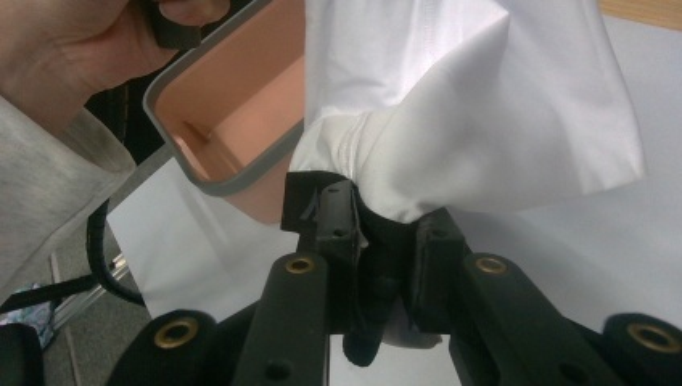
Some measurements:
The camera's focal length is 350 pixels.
1. From the camera's point of view, is pixel (430, 316) or the tray located at (234, 97) farther away?
the tray located at (234, 97)
2. Between pixel (343, 238) and the tray located at (234, 97), what's the distance? Measure in cm.
37.7 cm
3. Measure pixel (229, 156) to pixel (66, 364), straight line. Measure in cm.
117.8 cm
4. How far is pixel (430, 316) away from pixel (647, 111)? Measure in cm.
30.1 cm
5. When you look at this photo, can you tell me which of the two, pixel (63, 280) or pixel (647, 111), is positioned farther away from the camera that took it?
pixel (63, 280)
